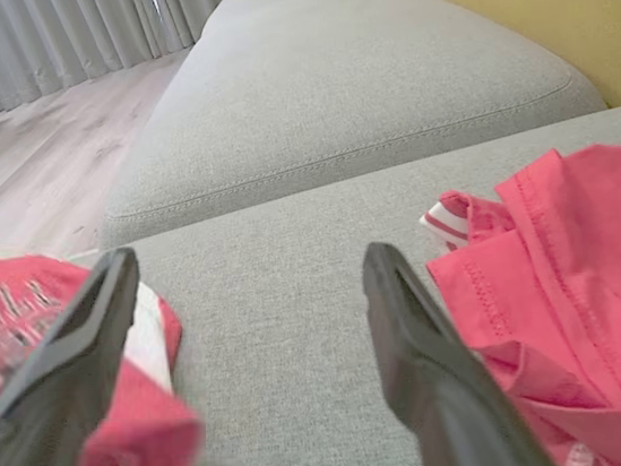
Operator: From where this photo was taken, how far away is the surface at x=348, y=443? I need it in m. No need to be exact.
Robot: 0.21 m
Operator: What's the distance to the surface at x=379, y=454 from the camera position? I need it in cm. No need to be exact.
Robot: 20 cm
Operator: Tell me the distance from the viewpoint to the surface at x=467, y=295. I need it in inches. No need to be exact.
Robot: 8 in
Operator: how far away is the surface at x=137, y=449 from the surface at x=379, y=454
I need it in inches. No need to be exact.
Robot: 3 in
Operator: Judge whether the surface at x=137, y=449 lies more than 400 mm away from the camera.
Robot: No
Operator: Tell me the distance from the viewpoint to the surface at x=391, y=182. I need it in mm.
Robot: 398 mm
